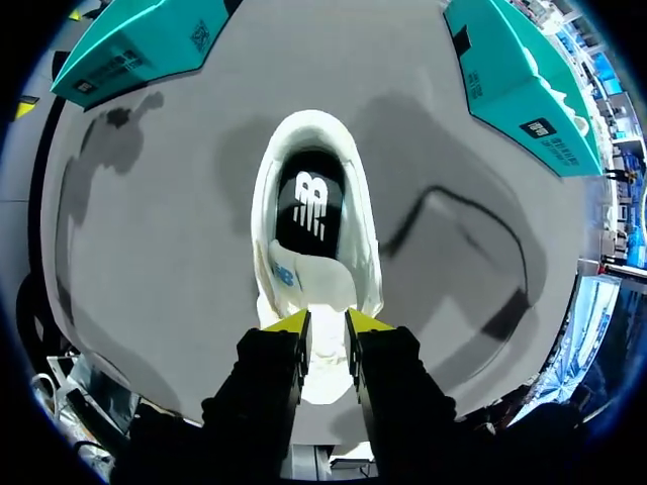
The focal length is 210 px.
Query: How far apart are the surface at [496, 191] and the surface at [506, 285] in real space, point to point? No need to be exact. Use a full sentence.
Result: The surface at [496, 191] and the surface at [506, 285] sit about 0.16 m from each other.
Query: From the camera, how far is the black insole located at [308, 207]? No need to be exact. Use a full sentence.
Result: The black insole located at [308, 207] lies at roughly 0.19 m from the camera.
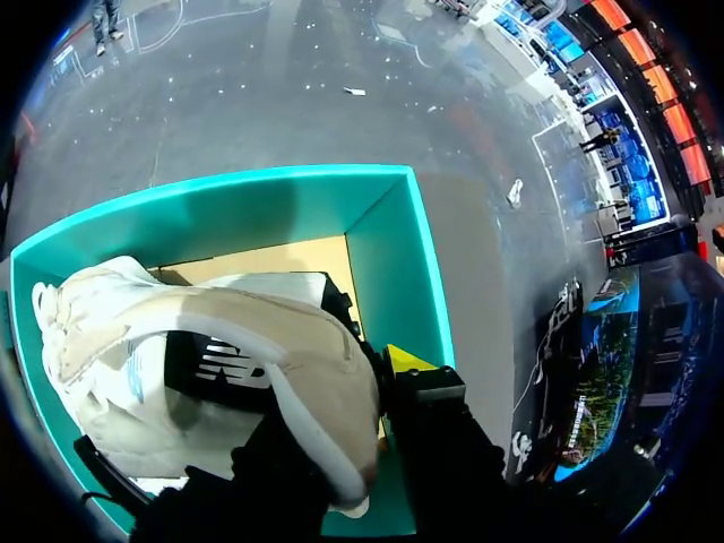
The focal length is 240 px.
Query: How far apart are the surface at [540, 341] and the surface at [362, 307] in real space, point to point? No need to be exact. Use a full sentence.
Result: The surface at [540, 341] and the surface at [362, 307] sit about 2.16 m from each other.
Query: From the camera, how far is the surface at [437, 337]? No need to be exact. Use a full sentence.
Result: The surface at [437, 337] lies at roughly 0.14 m from the camera.
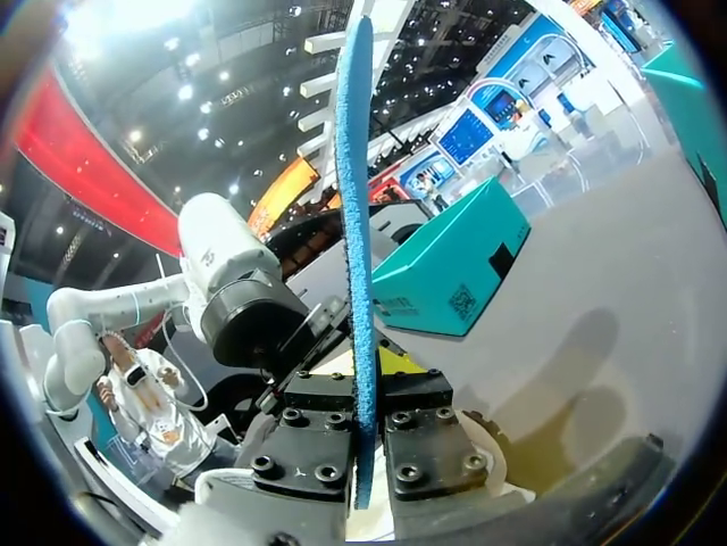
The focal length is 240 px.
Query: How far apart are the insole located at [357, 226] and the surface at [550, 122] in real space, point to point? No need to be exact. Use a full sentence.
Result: The insole located at [357, 226] and the surface at [550, 122] sit about 6.54 m from each other.
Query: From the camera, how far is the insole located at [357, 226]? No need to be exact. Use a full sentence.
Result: The insole located at [357, 226] lies at roughly 0.07 m from the camera.
